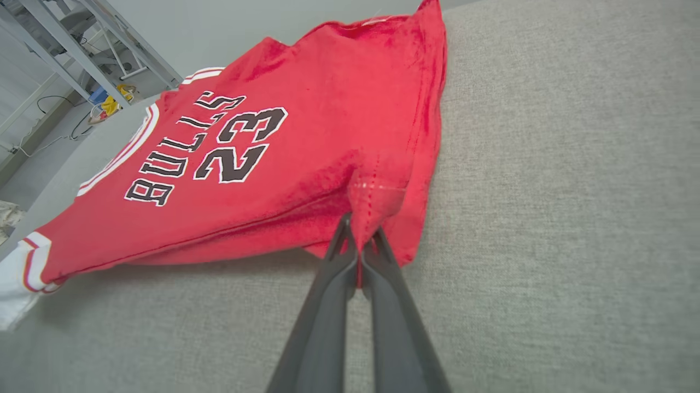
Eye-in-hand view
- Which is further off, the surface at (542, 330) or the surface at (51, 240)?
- the surface at (51, 240)
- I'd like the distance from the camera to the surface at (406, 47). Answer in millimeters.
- approx. 243 mm
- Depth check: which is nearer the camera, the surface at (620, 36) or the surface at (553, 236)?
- the surface at (553, 236)
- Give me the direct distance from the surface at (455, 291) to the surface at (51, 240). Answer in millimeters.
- approx. 365 mm
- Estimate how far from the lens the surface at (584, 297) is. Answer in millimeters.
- approx. 115 mm
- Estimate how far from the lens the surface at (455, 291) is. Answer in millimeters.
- approx. 134 mm
